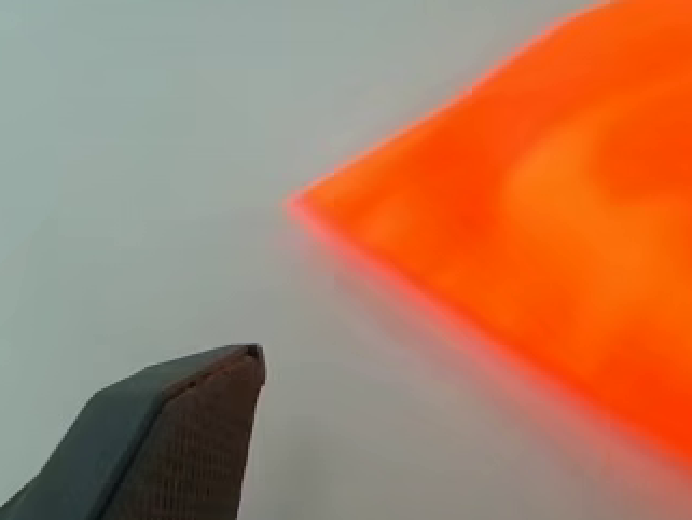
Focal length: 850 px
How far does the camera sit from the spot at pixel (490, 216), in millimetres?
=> It's 192 millimetres away.
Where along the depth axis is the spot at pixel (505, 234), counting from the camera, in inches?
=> It's 7.4 inches away.
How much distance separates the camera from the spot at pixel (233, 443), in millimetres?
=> It's about 96 millimetres away.
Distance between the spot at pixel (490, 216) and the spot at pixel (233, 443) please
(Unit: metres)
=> Roughly 0.110 metres in a straight line.
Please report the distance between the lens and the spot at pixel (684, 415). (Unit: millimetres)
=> Maybe 154 millimetres.
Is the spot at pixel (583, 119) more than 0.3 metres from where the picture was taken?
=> nope
